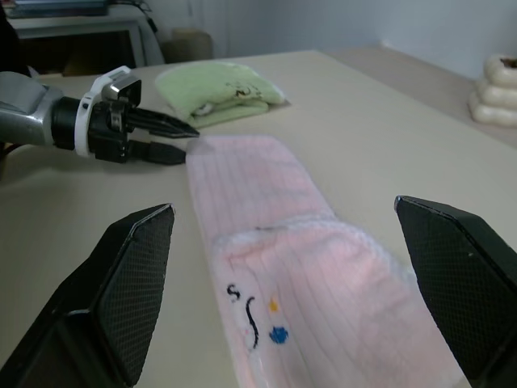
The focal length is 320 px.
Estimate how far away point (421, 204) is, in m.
0.088
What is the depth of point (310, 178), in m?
0.348
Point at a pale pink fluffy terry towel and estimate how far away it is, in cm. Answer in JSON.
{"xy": [270, 259], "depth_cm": 25.7}
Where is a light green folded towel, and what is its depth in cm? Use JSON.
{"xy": [217, 90], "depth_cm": 43.3}
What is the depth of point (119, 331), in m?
0.063
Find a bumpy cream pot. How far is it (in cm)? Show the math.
Position in the image: (498, 90)
Opposite edges: (492, 56), (492, 124)
Size in the image = 124 - 56 = 68 px
True size: about 10.5 cm
Distance = focal length * true size / size in the image = 320 * 10.5 / 68 = 49.4 cm
